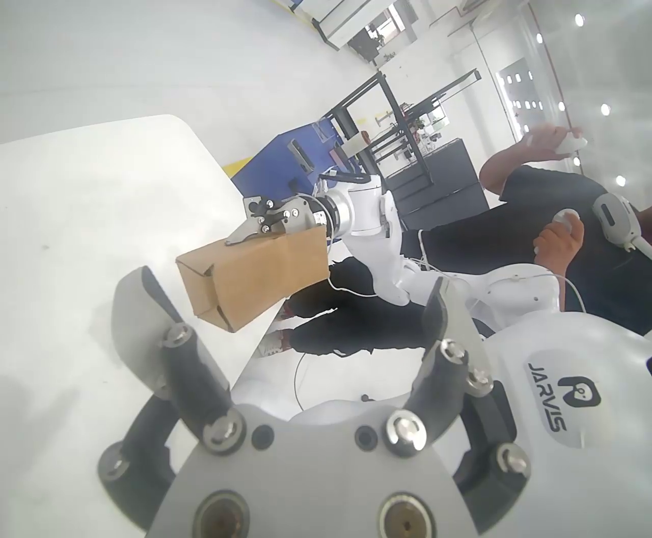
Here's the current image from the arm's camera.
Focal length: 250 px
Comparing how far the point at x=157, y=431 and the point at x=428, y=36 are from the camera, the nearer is the point at x=157, y=431.
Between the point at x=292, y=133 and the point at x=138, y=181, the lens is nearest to the point at x=138, y=181.
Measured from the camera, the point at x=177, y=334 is 7.9 centimeters away.
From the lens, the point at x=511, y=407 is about 24.1 centimeters away.
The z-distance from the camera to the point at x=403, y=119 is 161.4 centimeters.
